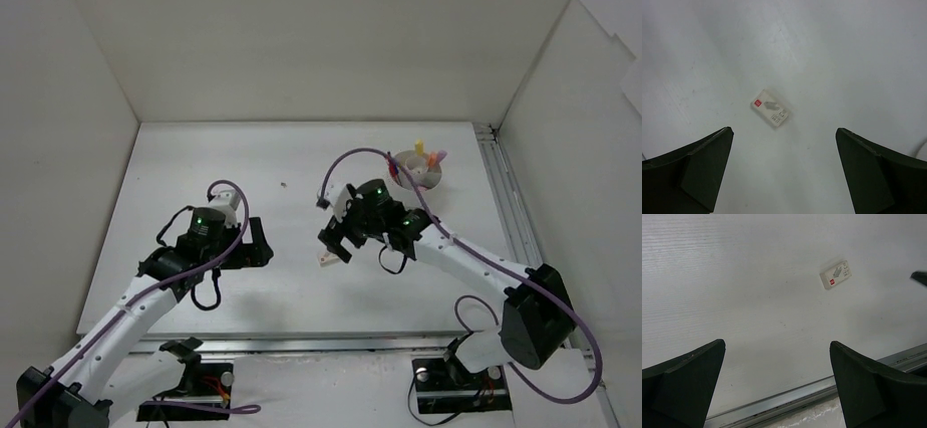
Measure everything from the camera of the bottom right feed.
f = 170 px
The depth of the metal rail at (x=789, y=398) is 33 centimeters.
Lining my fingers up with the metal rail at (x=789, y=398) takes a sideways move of 2 centimeters to the right.
